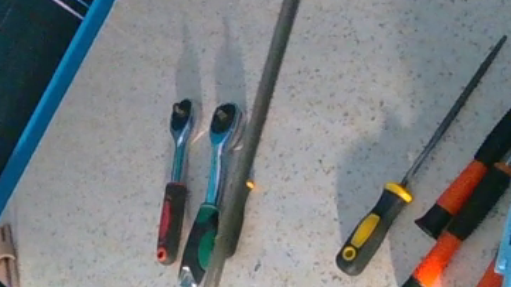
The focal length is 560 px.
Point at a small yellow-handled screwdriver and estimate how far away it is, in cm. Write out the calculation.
Location: (370, 232)
Endpoints: (344, 270), (504, 37)
Size in pixels = √((504 - 344)² + (270 - 37)²) = 283 px
Physical size ≈ 17.1 cm
Distance = focal length × physical size / size in pixels = 560 × 17.1 / 283 = 33.8 cm
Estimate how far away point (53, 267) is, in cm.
54.6
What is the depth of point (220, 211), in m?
0.426
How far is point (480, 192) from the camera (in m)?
0.296
